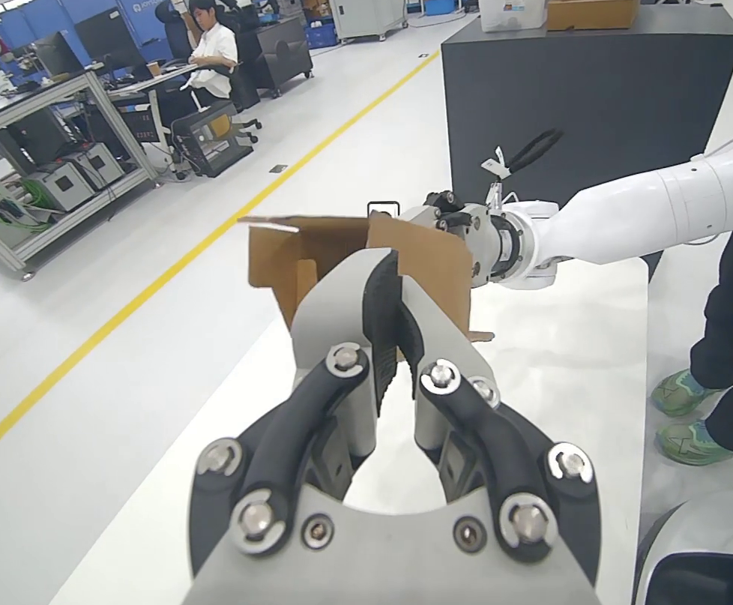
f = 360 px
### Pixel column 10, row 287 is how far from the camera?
240 cm.

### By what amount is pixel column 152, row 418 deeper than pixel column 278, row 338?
79 cm.

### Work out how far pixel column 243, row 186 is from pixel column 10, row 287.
167 cm.

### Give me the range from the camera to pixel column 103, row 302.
203 cm.

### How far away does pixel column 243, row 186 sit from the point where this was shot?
263 cm.

